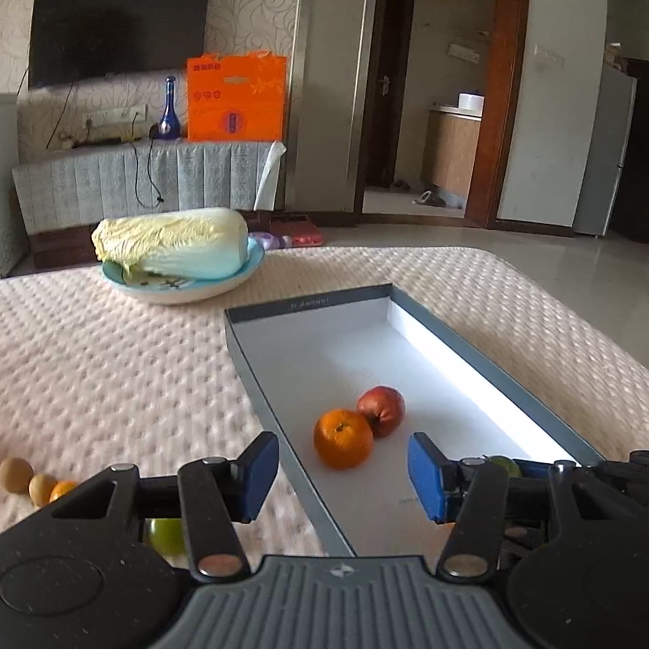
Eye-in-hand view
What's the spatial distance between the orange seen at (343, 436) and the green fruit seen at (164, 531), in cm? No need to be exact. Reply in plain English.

The orange seen at (343, 436) and the green fruit seen at (164, 531) sit about 12 cm from each other.

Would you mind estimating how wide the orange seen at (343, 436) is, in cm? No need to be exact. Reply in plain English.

To fit around the orange seen at (343, 436), the fingers should spread 4 cm.

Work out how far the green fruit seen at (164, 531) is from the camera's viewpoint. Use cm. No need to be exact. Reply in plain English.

From where the picture was taken, the green fruit seen at (164, 531) is about 19 cm away.

